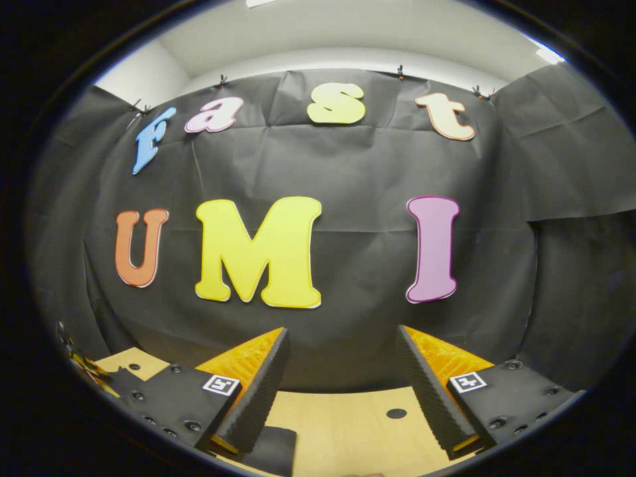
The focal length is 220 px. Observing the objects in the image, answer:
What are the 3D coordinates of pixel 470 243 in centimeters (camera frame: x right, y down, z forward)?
(47.7, 1.5, 54.7)

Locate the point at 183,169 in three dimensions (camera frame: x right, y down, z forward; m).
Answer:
(-0.559, -0.320, 0.708)

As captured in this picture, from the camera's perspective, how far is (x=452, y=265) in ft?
1.758

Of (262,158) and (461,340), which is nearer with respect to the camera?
(461,340)

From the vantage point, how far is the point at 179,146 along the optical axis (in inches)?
29.20

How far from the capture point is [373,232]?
0.586 metres

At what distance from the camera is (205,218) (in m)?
0.649

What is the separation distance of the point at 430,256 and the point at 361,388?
54.9 cm

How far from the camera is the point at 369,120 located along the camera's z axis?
2.395 feet

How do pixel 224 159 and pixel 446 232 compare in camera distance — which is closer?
pixel 446 232

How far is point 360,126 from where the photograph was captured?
0.719 m

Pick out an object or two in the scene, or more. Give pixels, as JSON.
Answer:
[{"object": "jeans", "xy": [270, 447]}, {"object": "desk", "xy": [346, 430]}]

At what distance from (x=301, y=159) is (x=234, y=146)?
0.297 m

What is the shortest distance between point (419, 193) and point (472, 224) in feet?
0.694

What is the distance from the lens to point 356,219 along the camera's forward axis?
604 mm

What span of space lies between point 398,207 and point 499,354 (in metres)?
0.748

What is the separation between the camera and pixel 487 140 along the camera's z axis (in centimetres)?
61.0
